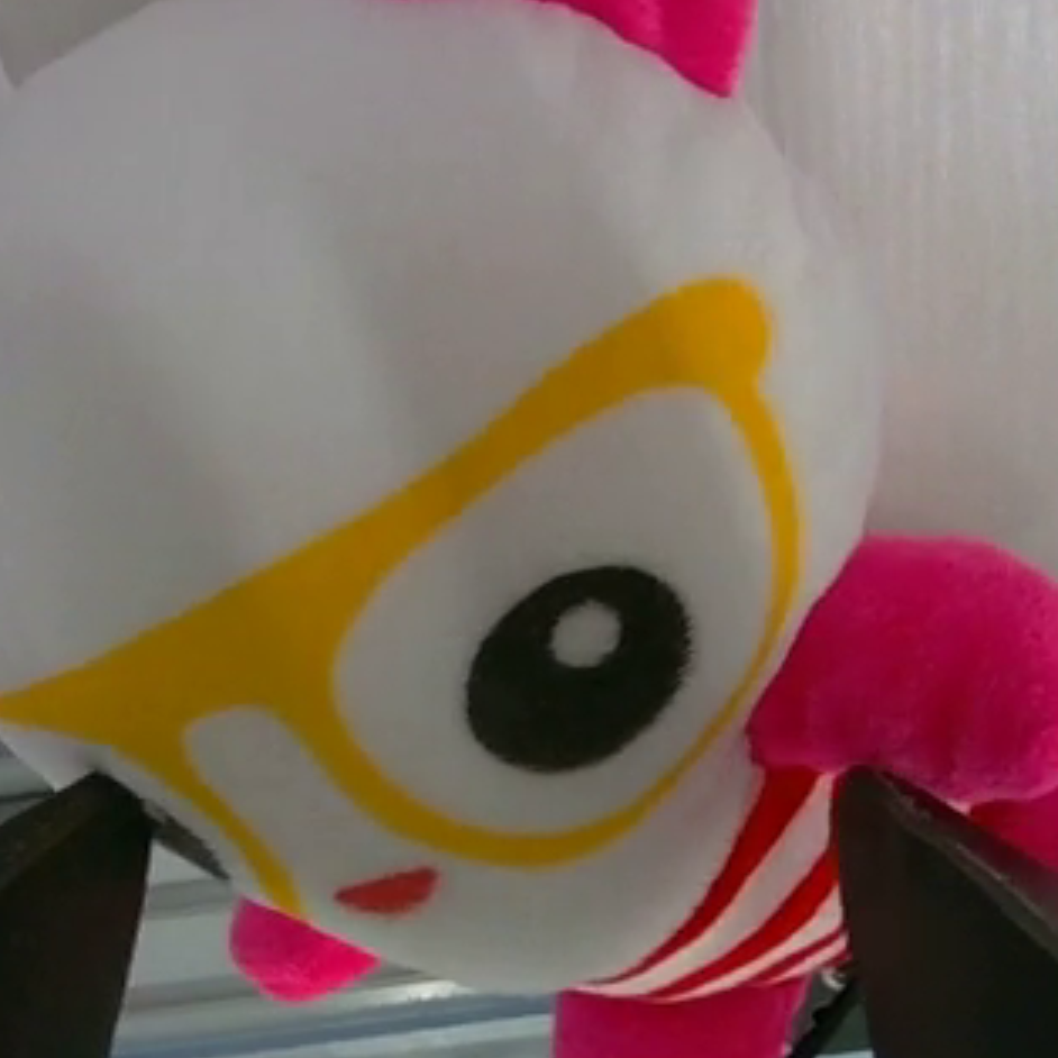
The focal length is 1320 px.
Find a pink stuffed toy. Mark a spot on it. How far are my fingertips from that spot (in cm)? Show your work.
Where the fingertips would meet: pixel (487, 809), depth: about 14.9 cm
Pink stuffed toy: pixel (362, 416), depth: about 10.8 cm
Forward = object depth - fingertip depth = 10.8 - 14.9 = -4.1 cm
Right of the fingertips: about -1.1 cm
Down from the fingertips: about -3.7 cm
Straight-line distance = sqrt(forward^2 + right^2 + down^2) = sqrt((-4.1)^2 + (-1.1)^2 + (-3.7)^2) = 5.6 cm
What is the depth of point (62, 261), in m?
0.11
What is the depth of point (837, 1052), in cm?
28.8
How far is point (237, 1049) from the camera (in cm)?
29.0
